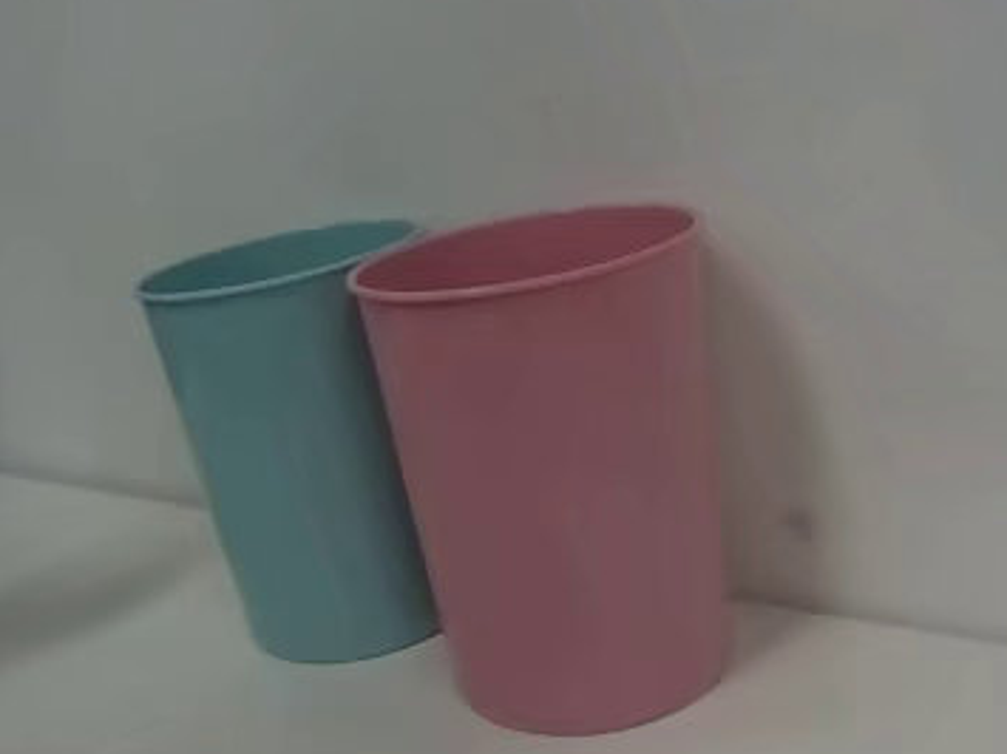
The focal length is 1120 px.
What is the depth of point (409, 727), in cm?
58.3
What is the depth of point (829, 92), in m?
0.49
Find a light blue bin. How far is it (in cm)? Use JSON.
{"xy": [279, 395], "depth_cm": 57.8}
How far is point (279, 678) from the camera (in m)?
0.66
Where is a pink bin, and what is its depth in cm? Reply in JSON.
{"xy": [551, 426], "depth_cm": 47.2}
